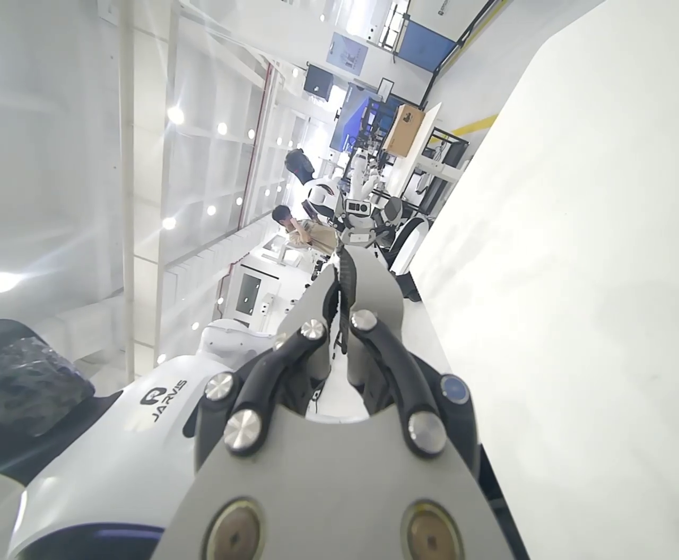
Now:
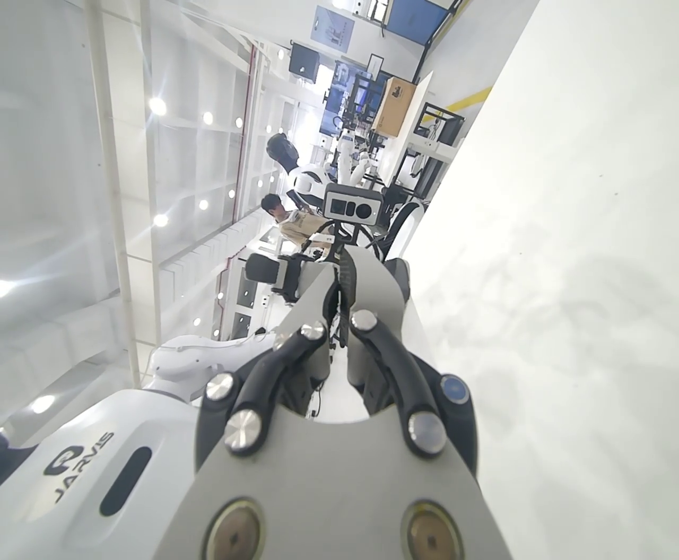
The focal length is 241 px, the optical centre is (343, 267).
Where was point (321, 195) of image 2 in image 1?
[333, 206]
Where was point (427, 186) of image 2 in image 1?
[431, 203]
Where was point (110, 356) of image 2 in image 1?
[107, 355]
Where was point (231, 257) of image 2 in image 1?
[234, 263]
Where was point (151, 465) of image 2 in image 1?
hidden
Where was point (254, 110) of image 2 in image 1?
[266, 122]
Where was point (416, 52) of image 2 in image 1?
[425, 78]
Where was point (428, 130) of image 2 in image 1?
[434, 151]
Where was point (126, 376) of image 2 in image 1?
[121, 377]
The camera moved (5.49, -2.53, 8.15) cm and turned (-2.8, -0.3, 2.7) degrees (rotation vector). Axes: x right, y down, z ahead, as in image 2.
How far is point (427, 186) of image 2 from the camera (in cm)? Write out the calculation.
Match in image 1: (431, 203)
Lens distortion: small
With the camera's turn undone = (431, 203) rotated by (2.8, 0.3, -2.7) degrees = (430, 186)
Parallax in x = 430 - 427 = 3 px, too small to triangulate
Depth ≈ 215.5 cm
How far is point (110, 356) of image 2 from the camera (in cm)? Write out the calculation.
Match in image 1: (107, 355)
Lens distortion: too large to triangulate
Depth ≈ 413.6 cm
